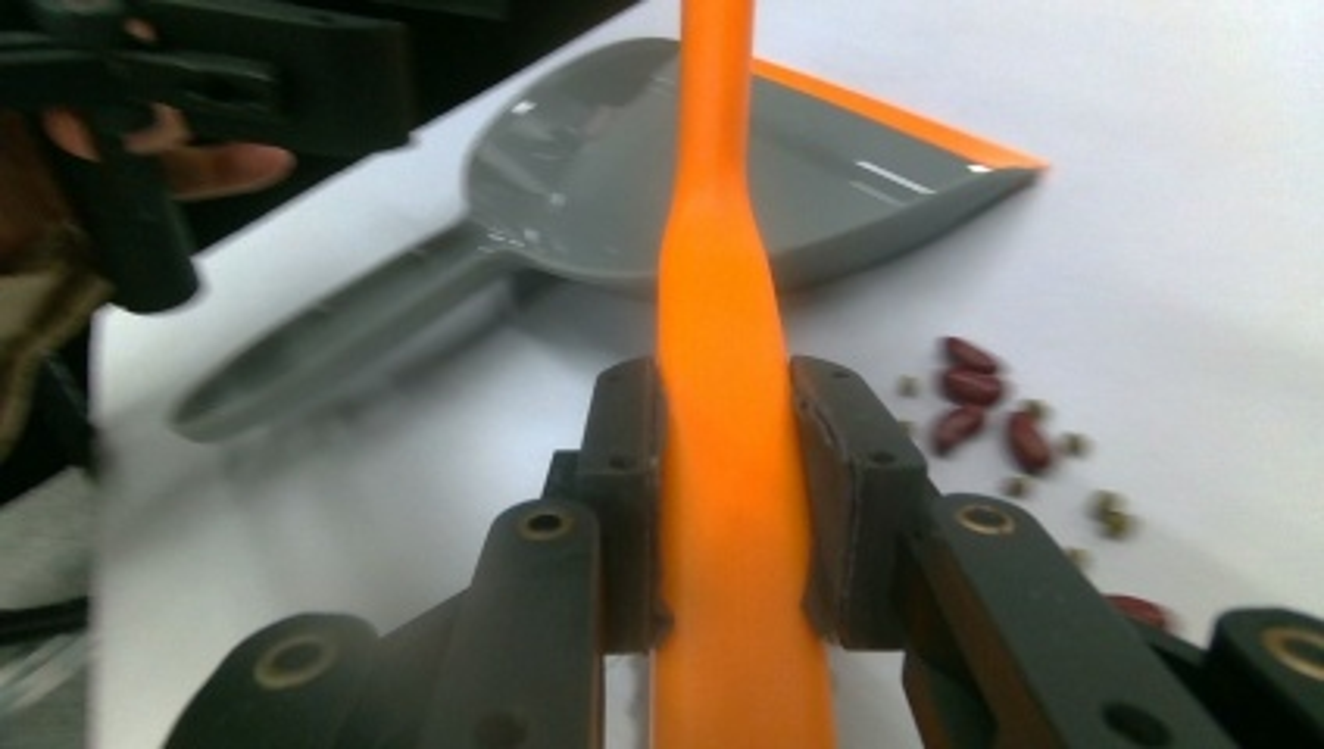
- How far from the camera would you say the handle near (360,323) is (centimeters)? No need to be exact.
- roughly 20 centimeters
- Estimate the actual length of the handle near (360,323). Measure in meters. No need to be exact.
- roughly 0.10 meters
